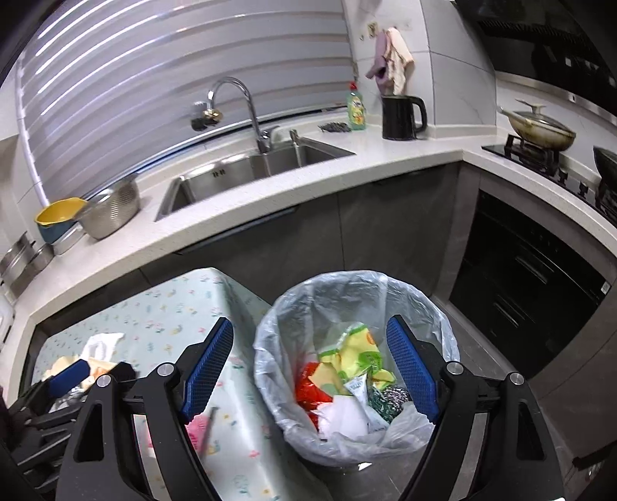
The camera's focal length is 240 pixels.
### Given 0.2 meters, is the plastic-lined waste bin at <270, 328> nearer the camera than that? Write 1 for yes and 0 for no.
0

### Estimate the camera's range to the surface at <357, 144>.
0.711 meters

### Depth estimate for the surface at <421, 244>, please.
0.814 meters

